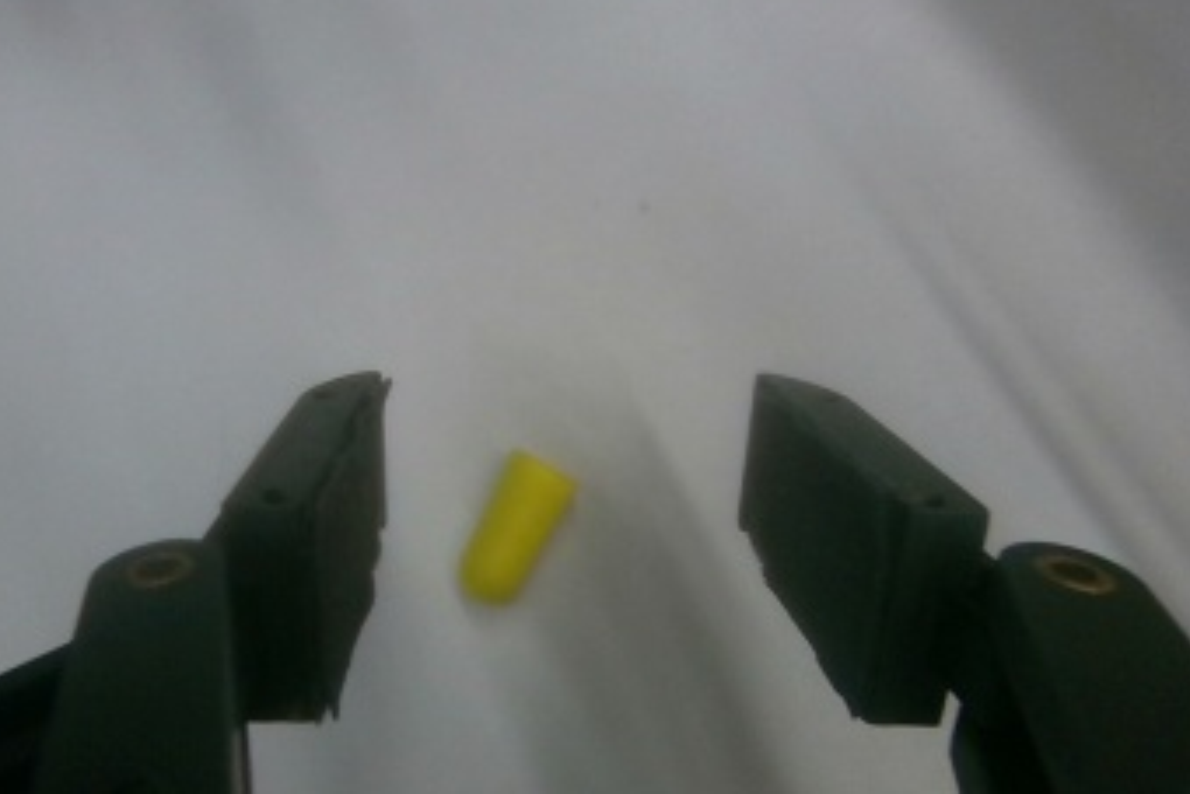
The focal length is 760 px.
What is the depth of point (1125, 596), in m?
0.062
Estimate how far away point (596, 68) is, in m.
0.156
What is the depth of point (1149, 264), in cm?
13.6
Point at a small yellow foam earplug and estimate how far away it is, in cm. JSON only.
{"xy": [512, 526], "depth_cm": 12.1}
